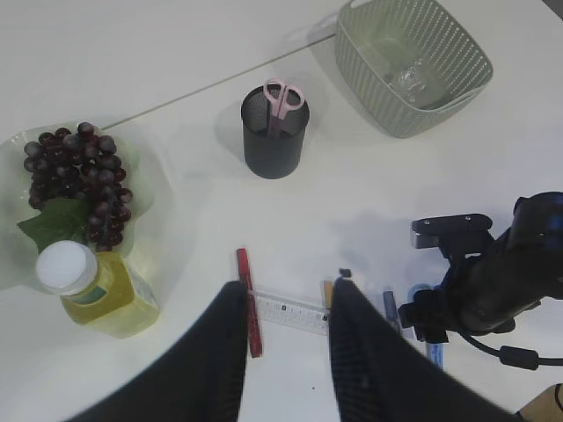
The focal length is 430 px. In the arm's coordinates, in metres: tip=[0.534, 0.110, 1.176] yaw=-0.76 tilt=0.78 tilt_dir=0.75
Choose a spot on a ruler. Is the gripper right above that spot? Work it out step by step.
Ruler: at (296, 309)
Where the gripper would land: (262, 369)
Gap right in the image ≈ 0.038 m
Gap up in the image ≈ 0.068 m
Image right, in the arm's axes = (cos(yaw), sin(yaw)) = (cos(-0.76), sin(-0.76)) = (0.725, -0.689)
Image up, in the arm's axes = (-sin(yaw), cos(yaw)) = (0.689, 0.725)
Move = gap right · image right + gap up · image up = 0.038 · (0.725, -0.689) + 0.068 · (0.689, 0.725) = (0.074, 0.023) m
Goal = tip + move = (0.534, 0.110) + (0.074, 0.023) = (0.608, 0.133) m
Distance to move = √(0.074² + 0.023²) = 0.077 m
Lined up (within 0.02 m)? 0.077 ≥ 0.02, so no
